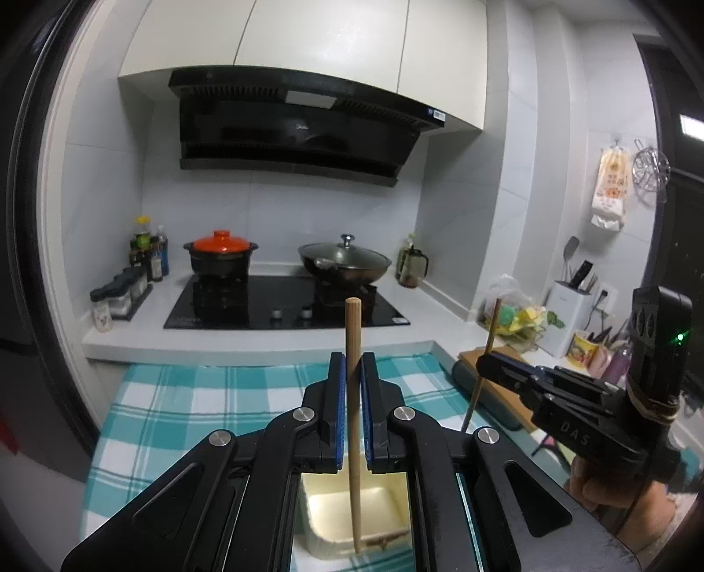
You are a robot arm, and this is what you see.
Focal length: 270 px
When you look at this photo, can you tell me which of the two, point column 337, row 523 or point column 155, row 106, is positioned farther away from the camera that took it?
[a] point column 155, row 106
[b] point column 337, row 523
[a]
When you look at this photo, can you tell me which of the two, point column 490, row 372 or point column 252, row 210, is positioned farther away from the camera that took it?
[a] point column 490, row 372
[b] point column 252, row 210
[b]
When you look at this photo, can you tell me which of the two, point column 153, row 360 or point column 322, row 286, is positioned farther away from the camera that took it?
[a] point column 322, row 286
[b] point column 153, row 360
[a]
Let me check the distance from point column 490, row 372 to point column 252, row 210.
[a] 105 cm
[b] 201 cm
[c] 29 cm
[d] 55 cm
[a]
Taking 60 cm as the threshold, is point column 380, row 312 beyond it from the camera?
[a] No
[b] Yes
[b]
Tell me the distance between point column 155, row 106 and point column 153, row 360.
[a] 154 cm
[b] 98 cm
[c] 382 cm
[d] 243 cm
[b]
